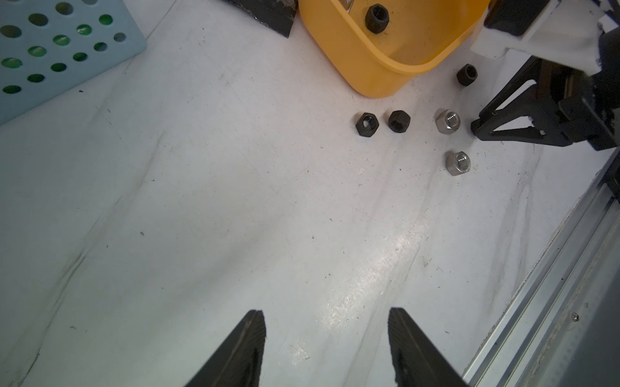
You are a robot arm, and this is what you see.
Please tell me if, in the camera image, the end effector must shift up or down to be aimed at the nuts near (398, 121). up
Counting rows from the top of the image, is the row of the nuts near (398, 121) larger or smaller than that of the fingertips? smaller
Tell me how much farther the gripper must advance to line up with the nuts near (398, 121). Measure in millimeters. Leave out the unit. 175
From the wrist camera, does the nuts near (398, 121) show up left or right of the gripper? right
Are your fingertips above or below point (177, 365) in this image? above
